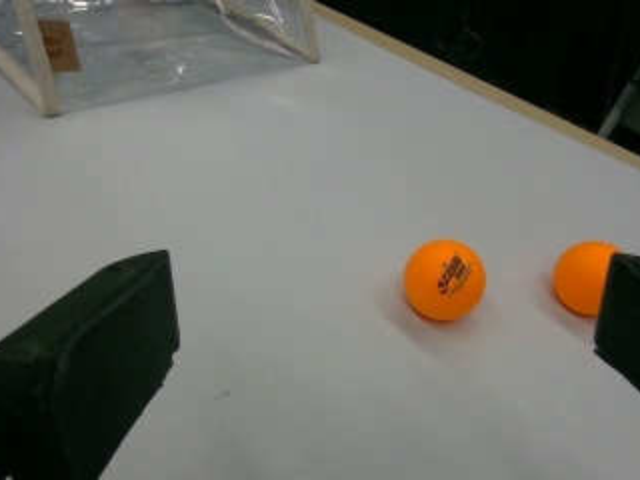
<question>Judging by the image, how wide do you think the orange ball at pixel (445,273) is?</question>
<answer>0.037 meters</answer>
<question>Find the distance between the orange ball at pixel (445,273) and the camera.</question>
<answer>0.199 meters</answer>
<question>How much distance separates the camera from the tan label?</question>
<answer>0.282 meters</answer>
